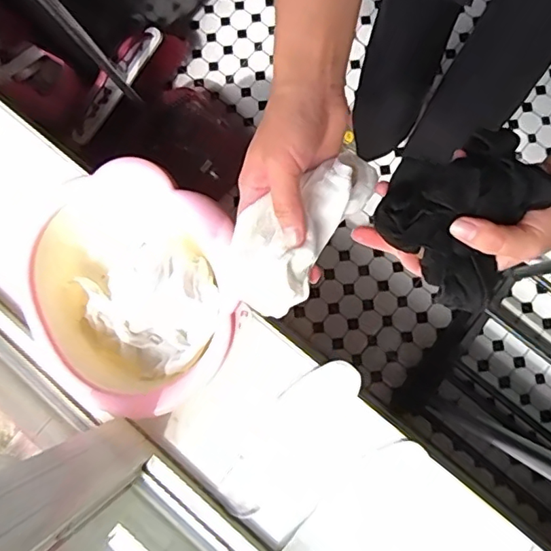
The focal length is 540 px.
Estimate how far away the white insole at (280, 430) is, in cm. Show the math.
Edge pixels: (345, 361), (224, 504)
Real span ≈ 25.4 cm
Apparent span = √((345 - 224)² + (504 - 361)²) = 187 px
Depth = focal length · real span / apparent span = 540 · 25.4 / 187 = 73.3 cm
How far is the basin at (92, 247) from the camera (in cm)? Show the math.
Edge pixels: (132, 156), (132, 419)
Real span ≈ 34.8 cm
Apparent span = 419 - 156 = 263 px
Depth = focal length · real span / apparent span = 540 · 34.8 / 263 = 71.5 cm
